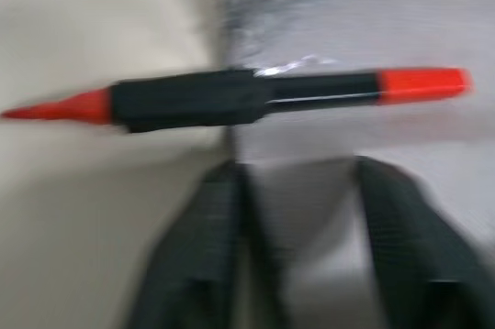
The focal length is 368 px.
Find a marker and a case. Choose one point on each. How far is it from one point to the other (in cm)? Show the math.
Marker: at (245, 95), depth ≈ 10.4 cm
Case: at (384, 18), depth ≈ 12.3 cm
Offset across the image ≈ 5.4 cm
Depth offset = 12.3 - 10.4 = 1.9 cm
Total distance = sqrt(offset across the image^2 + depth offset^2) = sqrt(5.4^2 + 1.9^2) = 5.7 cm
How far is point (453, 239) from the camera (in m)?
0.068
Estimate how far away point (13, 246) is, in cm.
9.6
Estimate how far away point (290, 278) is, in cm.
8.9
